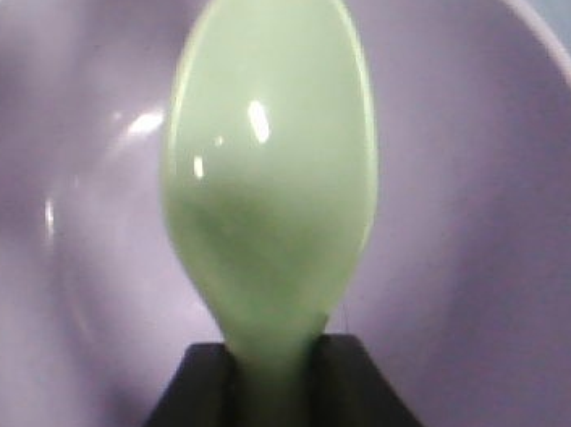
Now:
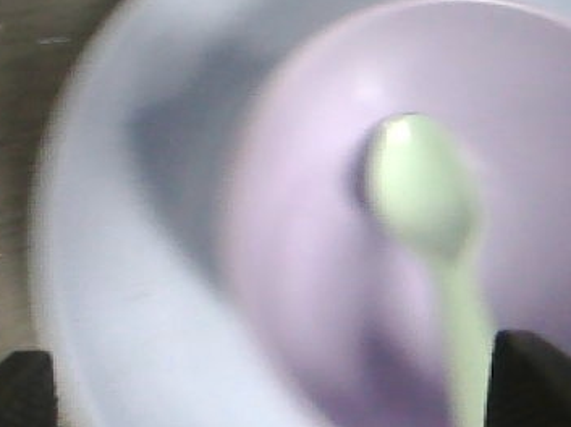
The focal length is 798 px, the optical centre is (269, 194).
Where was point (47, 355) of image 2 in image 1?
on the gripper
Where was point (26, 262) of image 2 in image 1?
out of view
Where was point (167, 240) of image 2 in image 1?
out of view
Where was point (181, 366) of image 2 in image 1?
out of view
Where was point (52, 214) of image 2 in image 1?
out of view
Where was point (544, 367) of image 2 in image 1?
on the gripper
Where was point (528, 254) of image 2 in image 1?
[395, 212]
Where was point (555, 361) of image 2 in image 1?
on the gripper
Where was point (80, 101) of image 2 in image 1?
out of view
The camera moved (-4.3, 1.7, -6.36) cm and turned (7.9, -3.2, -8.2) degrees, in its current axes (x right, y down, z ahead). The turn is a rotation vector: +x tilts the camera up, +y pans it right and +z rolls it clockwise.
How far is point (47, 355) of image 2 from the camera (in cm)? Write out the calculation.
Same point in image 1: it moves with the camera, so can't triangulate
Depth by eye ≈ 11.6 cm
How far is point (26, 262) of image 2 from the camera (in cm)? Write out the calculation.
Same point in image 1: out of view, so can't triangulate
Depth by eye ≈ 24.2 cm
